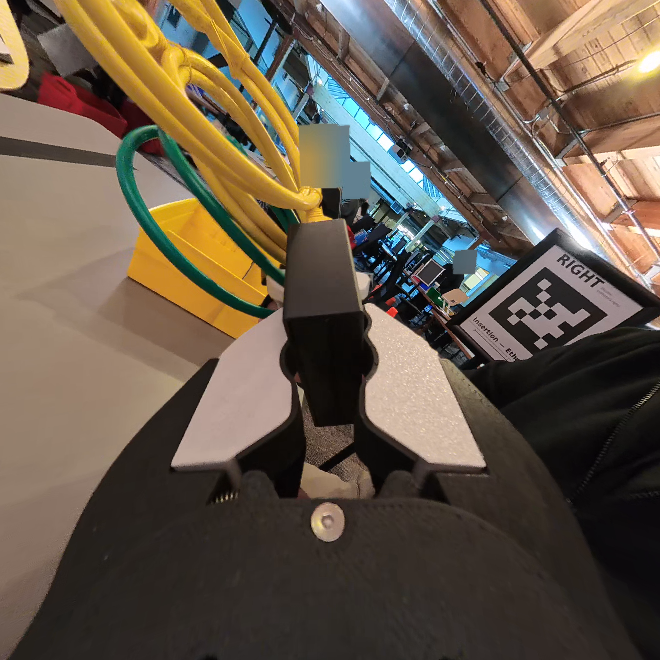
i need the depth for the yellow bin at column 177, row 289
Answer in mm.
406

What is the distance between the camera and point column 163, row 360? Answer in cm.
33.8

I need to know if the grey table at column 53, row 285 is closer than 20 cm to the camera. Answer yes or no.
No

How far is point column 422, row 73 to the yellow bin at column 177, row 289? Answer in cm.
457.6

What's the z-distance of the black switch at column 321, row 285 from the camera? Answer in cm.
9.9

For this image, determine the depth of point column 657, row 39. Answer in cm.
228.2

